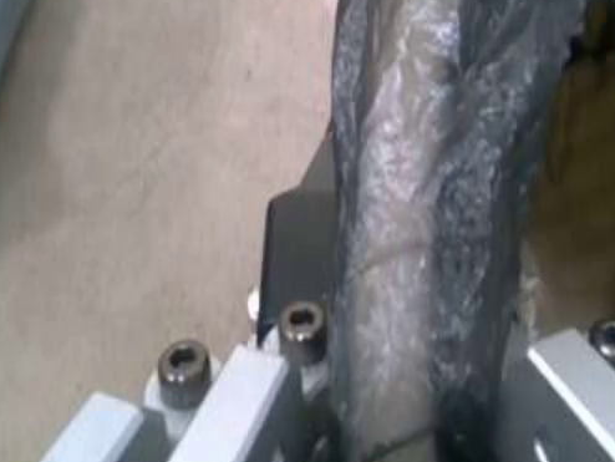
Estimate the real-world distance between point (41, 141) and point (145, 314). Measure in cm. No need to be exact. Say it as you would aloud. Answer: Twenty-three centimetres
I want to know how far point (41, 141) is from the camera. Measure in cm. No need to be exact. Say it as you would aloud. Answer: Sixty-nine centimetres
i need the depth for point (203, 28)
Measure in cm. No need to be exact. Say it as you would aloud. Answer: Seventy-nine centimetres
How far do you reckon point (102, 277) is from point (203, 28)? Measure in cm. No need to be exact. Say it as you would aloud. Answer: Thirty centimetres
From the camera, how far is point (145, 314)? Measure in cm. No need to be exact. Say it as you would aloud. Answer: Fifty-eight centimetres
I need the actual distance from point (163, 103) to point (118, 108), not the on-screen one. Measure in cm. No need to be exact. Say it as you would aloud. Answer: Five centimetres
